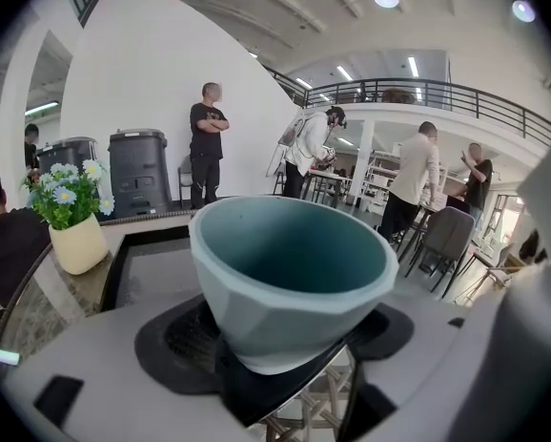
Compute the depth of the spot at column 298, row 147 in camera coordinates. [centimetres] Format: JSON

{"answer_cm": 144.6}

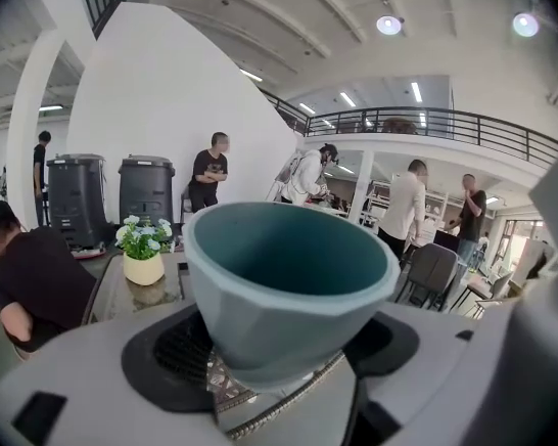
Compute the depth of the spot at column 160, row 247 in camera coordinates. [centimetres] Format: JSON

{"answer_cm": 35.7}

